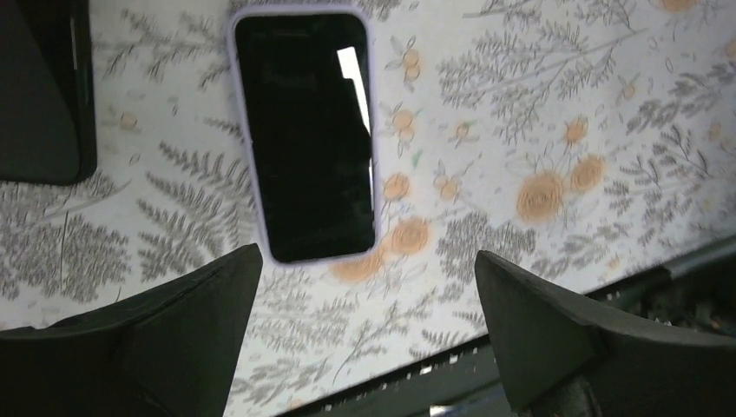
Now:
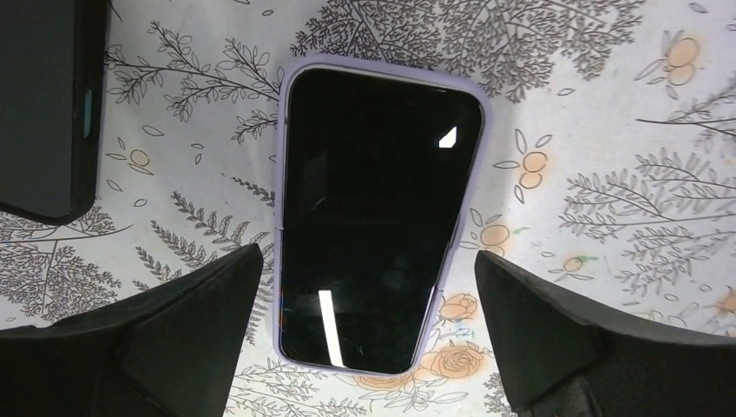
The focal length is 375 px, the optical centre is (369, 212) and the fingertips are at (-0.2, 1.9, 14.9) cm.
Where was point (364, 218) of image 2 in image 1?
[308, 119]
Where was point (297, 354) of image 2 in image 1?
[286, 257]
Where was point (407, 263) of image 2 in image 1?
[347, 154]
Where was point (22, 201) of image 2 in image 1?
[34, 170]
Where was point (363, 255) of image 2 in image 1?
[314, 151]
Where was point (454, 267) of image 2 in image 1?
[381, 152]
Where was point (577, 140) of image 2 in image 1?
[432, 37]
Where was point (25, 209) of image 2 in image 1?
[38, 178]
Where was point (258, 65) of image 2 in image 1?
[206, 27]
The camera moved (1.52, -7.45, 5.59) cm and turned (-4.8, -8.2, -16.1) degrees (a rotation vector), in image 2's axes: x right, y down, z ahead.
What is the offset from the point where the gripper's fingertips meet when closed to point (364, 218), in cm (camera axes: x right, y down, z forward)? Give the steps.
In image 1: (308, 119)
Lens distortion: small
With the camera's turn undone = (308, 119) rotated by (4.8, 8.2, 16.1) degrees = (394, 80)
Parallax in y = 80 − 218 = -138 px
Pixels from centre = 80 − 212 = -132 px
Depth = (focal length × move down − pixels from centre × move ahead) ÷ parallax = (375 × (-7.45) − (-132) × 5.59) ÷ (-138) = (-2793.75 − (-737.88)) ÷ (-138) = -2055.87 ÷ (-138) = 14.9 cm
Right of the camera = (x − centre x) × depth ÷ focal length = (364 − 369) × 14.9 ÷ 375 = -0.2 cm
Down from the camera = (y − centre y) × depth ÷ focal length = (218 − 212) × 14.9 ÷ 375 = 0.2 cm
Offset = (right, down, depth) − fingertips = (-0.2, 0.2, 14.9) − (-0.2, 1.9, 14.9) = (0.0, -1.7, 0.0) cm
Between the fingers? maybe
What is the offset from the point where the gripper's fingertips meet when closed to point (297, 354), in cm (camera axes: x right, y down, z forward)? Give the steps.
In image 1: (286, 257)
Lens distortion: small
With the camera's turn undone = (286, 257) rotated by (4.8, 8.2, 16.1) degrees = (336, 208)
Parallax in y = 208 − 354 = -146 px
Pixels from centre = 208 − 212 = -4 px
Depth = (focal length × move down − pixels from centre × move ahead) ÷ parallax = (375 × (-7.45) − (-4) × 5.59) ÷ (-146) = (-2793.75 − (-22.36)) ÷ (-146) = -2771.39 ÷ (-146) = 19.0 cm
Right of the camera = (x − centre x) × depth ÷ focal length = (297 − 369) × 19.0 ÷ 375 = -3.6 cm
Down from the camera = (y − centre y) × depth ÷ focal length = (354 − 212) × 19.0 ÷ 375 = 7.2 cm
Offset = (right, down, depth) − fingertips = (-3.6, 7.2, 19.0) − (-0.2, 1.9, 14.9) = (-3.4, 5.3, 4.1) cm
Between the fingers? no
